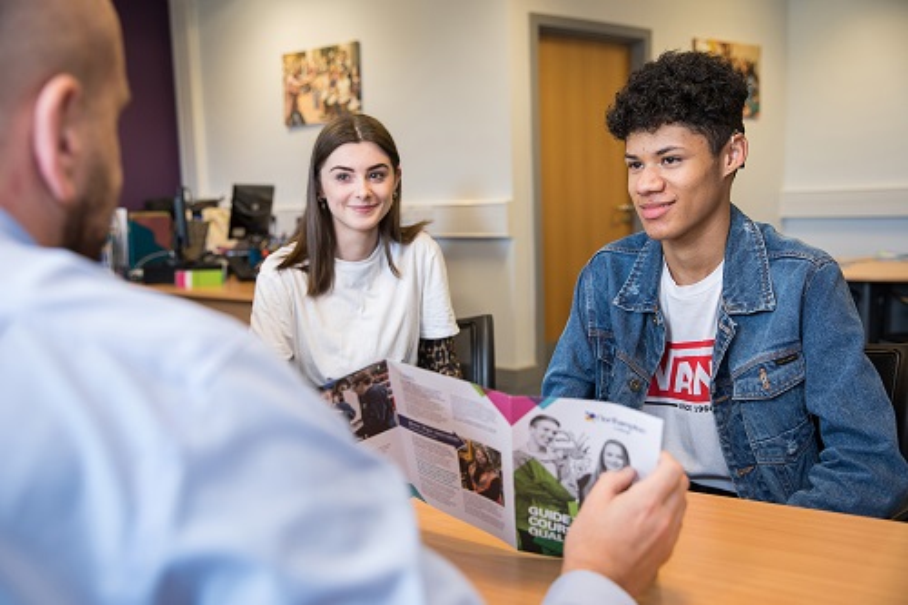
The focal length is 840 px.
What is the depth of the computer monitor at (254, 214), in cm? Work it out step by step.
Edge pixels: (251, 184), (251, 237)
Actual size ≈ 29.7 cm
Apparent size = 237 − 184 = 53 px
Depth = focal length × actual size ÷ apparent size = 840 × 29.7 ÷ 53 = 470.7 cm
